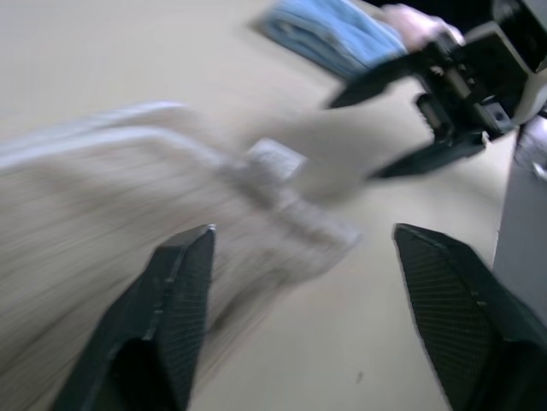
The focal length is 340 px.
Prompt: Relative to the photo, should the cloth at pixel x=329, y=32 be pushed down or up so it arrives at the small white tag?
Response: Down.

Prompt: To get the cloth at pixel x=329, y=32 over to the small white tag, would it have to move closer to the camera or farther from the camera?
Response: Closer.

